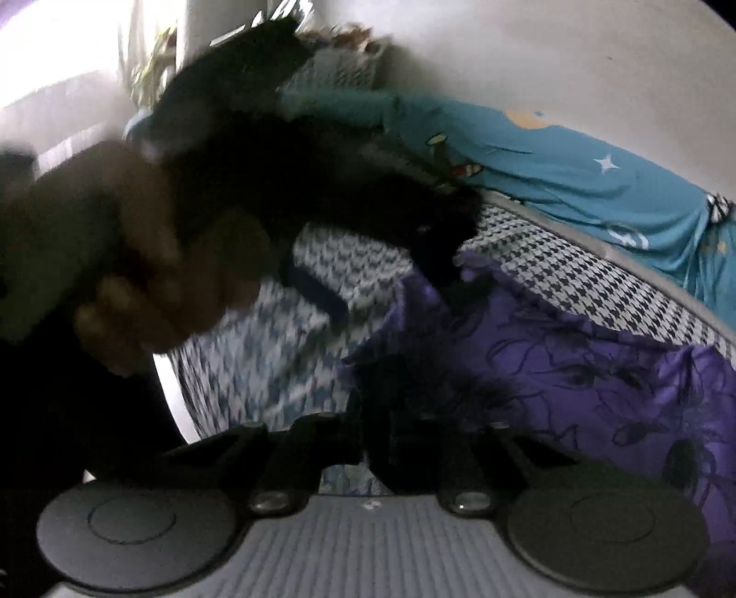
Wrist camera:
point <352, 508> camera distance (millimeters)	54
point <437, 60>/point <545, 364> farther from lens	point <437, 60>
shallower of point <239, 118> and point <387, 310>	point <239, 118>
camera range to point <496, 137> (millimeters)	550
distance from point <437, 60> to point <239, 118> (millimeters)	801
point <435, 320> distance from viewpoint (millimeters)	261
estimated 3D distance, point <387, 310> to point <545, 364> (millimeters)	136
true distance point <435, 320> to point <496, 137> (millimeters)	483
